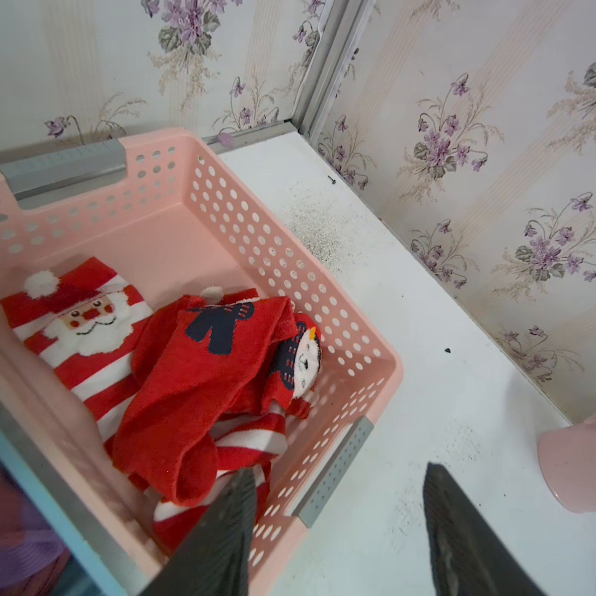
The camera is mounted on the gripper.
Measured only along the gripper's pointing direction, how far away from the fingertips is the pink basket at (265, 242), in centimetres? Around 25.0 centimetres.
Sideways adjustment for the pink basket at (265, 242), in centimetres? Left by 7.6 centimetres.
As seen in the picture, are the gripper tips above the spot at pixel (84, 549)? Yes.
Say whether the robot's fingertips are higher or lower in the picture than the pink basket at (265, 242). Lower.
